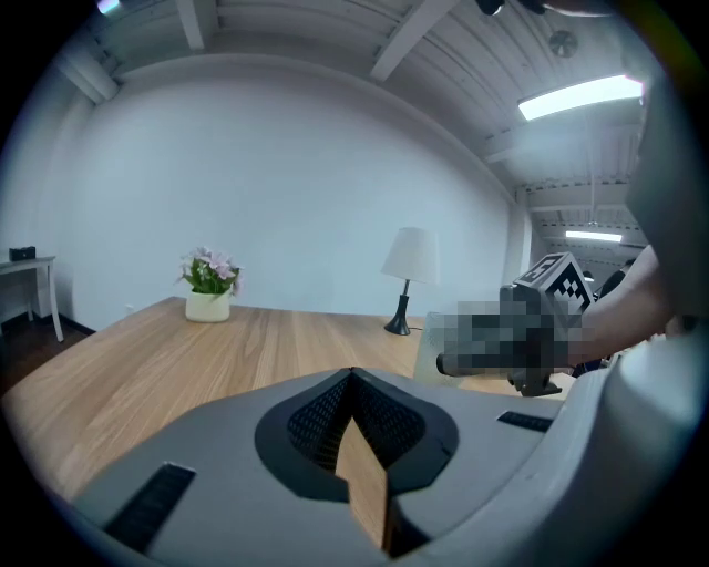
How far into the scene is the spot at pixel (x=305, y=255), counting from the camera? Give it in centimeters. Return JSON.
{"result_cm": 112.9}

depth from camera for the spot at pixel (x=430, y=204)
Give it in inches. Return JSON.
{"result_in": 54.4}

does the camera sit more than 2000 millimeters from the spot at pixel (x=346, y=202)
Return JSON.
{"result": false}

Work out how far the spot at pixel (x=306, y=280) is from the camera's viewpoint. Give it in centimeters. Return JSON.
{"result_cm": 115.7}

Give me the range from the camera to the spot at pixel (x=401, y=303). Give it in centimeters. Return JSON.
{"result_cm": 56.4}

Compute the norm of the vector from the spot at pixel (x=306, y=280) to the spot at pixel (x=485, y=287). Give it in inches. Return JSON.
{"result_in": 88.2}

